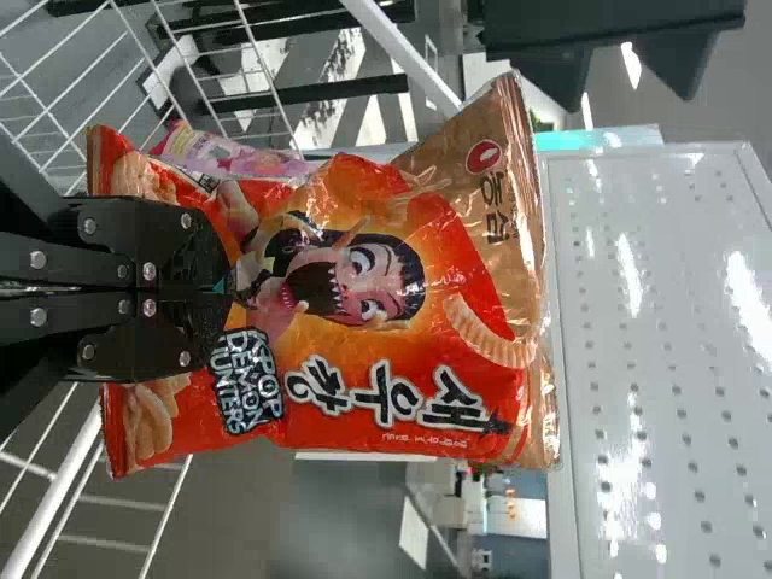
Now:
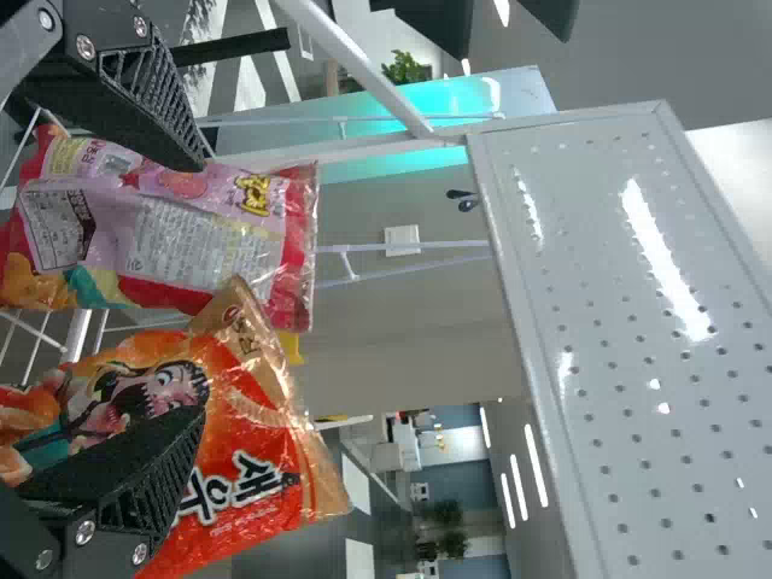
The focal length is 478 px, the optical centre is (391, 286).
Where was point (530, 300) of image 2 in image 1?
[563, 315]
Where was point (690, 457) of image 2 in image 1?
[707, 494]
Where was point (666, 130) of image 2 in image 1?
[747, 171]
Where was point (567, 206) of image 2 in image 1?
[621, 233]
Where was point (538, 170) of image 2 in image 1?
[598, 197]
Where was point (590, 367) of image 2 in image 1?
[613, 386]
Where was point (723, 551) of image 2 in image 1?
out of view
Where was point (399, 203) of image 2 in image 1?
hidden
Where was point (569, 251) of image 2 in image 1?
[615, 274]
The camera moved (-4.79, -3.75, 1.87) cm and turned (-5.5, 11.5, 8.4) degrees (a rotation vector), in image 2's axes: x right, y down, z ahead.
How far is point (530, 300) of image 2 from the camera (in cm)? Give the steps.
Match in image 1: (563, 315)
Lens distortion: small
Without the rotation = (563, 315) rotated by (5.5, -11.5, -8.4) degrees = (460, 251)
Parallax in x = 460 - 530 = -70 px
Pixels from centre = 460 - 391 = 69 px
Depth = (focal length * move right - pixels from centre * move ahead) / parallax = (478 * (-4.79) - 69 * 1.87) / (-70) = (-2289.62 - 129.03) / (-70) = -2418.65 / (-70) = 34.6 cm
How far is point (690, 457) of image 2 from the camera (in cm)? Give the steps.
Match in image 1: (707, 494)
Lens distortion: small
Without the rotation = (707, 494) rotated by (5.5, -11.5, -8.4) degrees = (597, 388)
Parallax in x = 597 - 690 = -93 px
Pixels from centre = 597 - 391 = 206 px
Depth = (focal length * move right - pixels from centre * move ahead) / parallax = (478 * (-4.79) - 206 * 1.87) / (-93) = (-2289.62 - 385.22) / (-93) = -2674.84 / (-93) = 28.8 cm
